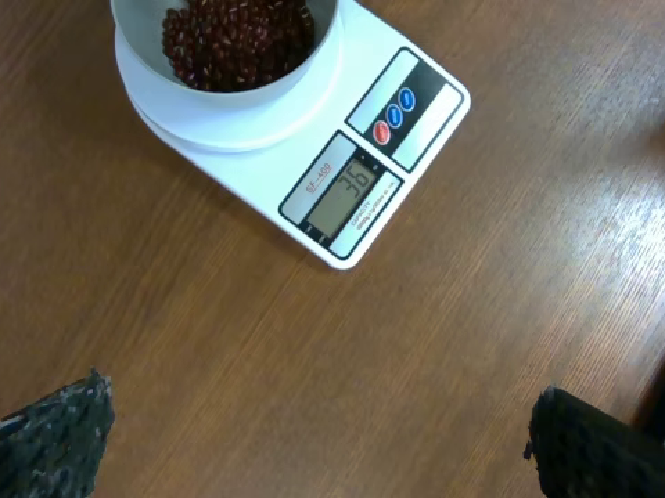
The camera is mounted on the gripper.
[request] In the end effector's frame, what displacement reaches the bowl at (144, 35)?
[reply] left 10.5 cm, up 7.0 cm and forward 21.3 cm
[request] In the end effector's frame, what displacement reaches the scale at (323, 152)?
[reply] left 0.3 cm, up 0.0 cm and forward 22.0 cm
